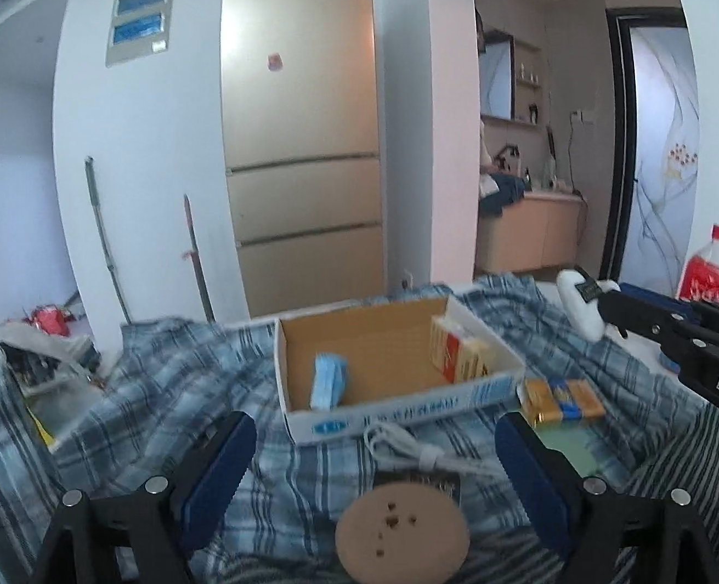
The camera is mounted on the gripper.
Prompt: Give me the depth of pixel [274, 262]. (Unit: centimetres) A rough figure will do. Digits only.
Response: 113

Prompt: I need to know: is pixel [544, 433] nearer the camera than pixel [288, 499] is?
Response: no

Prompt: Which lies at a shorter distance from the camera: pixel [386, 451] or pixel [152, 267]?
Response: pixel [386, 451]

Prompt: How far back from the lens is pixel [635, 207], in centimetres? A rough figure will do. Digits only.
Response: 146

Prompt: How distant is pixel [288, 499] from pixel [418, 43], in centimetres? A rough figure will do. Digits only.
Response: 156

